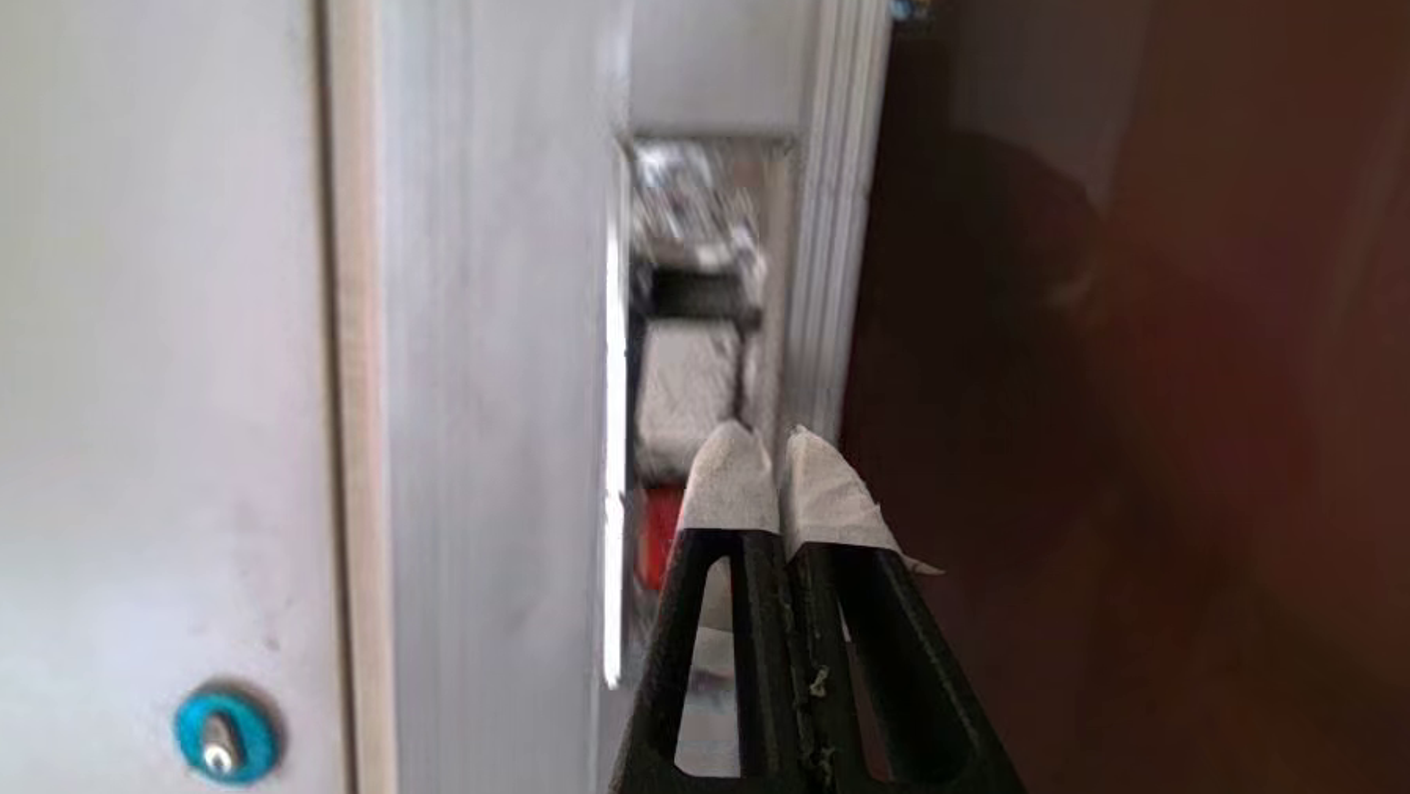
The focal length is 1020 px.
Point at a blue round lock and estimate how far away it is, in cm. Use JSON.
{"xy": [225, 735], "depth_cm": 29.4}
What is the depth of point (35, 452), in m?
0.275
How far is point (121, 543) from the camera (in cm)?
28.2
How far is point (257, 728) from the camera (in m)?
0.294
